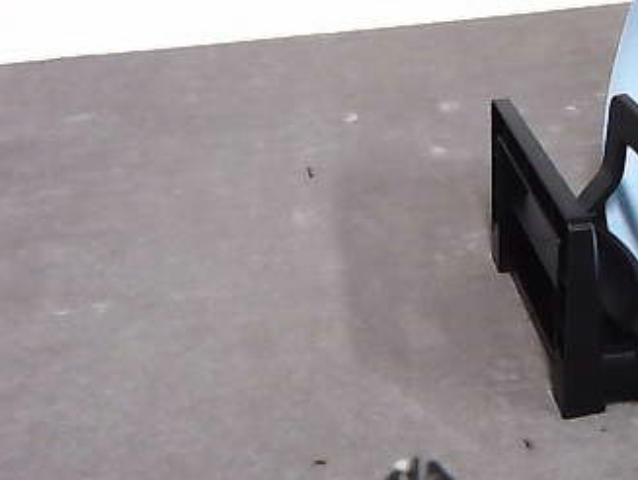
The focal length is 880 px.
Q: Estimate depth: pixel x=473, y=404. (in centimeters)
A: 31.7
Q: What's the range from the camera to pixel x=317, y=361 (centimeters)?
A: 35.2
Q: I need the actual distance from pixel x=514, y=45 to pixel x=77, y=92, not the on-screen one. (in centimeters)
A: 32.3
